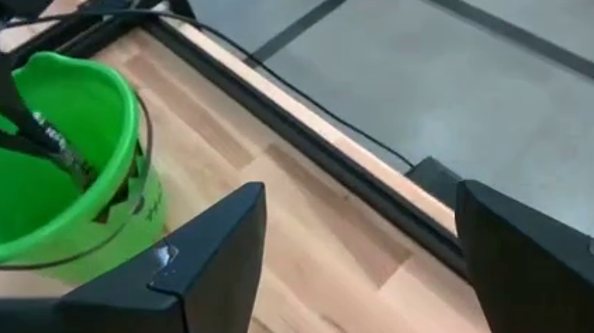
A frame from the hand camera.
Along the tool axis, the bar at pixel (59, 145) sits beyond the tool tip by 21.6 cm.
The TCP must translate sideways to align with the bar at pixel (59, 145), by 21.2 cm left.
